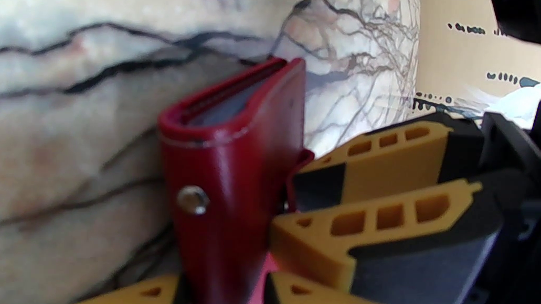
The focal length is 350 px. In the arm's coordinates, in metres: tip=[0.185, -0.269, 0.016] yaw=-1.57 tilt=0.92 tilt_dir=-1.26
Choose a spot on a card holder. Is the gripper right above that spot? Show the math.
Card holder: at (231, 174)
Spot straight below the gripper: (208, 273)
Gap right in the picture: about -0.007 m, after correcting for the viewing angle (in raw pixels, the point is right of the landing spot)
Gap up in the picture: about 0.037 m
Picture right, in the arm's axes = (cos(yaw), sin(yaw)) = (cos(-1.57), sin(-1.57)) = (0.001, -1.000)
Picture up, in the arm's axes = (-sin(yaw), cos(yaw)) = (1.000, 0.001)
Move = gap right * picture right + gap up * picture up = -0.007 * (0.001, -1.000) + 0.037 * (1.000, 0.001) = (0.037, 0.007) m
Goal = tip + move = (0.185, -0.269) + (0.037, 0.007) = (0.222, -0.262) m
Distance to move = sqrt(0.037^2 + 0.007^2) = 0.038 m
Lined up (within 0.02 m)? 0.038 >= 0.02, so no
